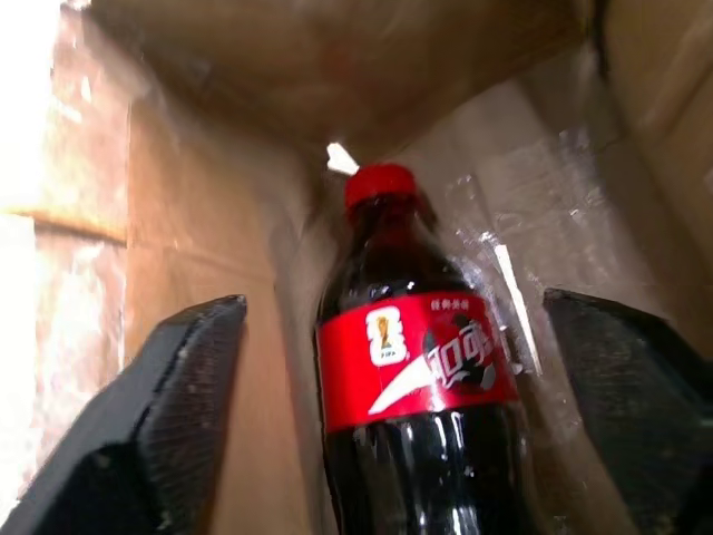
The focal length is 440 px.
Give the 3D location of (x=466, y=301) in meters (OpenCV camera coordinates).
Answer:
(0.031, 0.009, 0.117)

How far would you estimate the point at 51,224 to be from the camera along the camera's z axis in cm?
8.7

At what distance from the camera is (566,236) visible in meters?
0.140

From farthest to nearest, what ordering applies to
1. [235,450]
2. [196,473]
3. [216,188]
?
[216,188], [235,450], [196,473]

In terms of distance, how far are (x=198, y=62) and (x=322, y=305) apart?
8.5cm

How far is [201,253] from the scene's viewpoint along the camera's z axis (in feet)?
0.377

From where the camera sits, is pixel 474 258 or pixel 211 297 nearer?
pixel 211 297

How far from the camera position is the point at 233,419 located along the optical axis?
0.339 feet

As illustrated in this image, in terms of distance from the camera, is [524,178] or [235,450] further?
[524,178]

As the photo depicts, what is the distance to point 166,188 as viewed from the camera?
0.114 meters

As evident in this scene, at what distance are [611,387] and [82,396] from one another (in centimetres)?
9.7

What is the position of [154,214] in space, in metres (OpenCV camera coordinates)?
(-0.048, -0.013, 0.107)

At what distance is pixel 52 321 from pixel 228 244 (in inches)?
2.11

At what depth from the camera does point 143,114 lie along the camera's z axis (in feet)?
0.393

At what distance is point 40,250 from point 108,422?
0.140 ft

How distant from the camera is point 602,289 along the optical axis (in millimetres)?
130

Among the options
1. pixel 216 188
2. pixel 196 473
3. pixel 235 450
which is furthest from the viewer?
pixel 216 188

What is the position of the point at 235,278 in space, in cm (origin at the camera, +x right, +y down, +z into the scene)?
(-3.2, 0.3, 12.2)

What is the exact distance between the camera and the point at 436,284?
0.116 meters

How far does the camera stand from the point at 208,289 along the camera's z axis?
4.41 inches

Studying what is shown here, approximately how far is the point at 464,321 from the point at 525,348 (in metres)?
0.033

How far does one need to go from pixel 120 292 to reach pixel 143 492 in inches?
1.69

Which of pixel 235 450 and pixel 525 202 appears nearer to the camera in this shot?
pixel 235 450
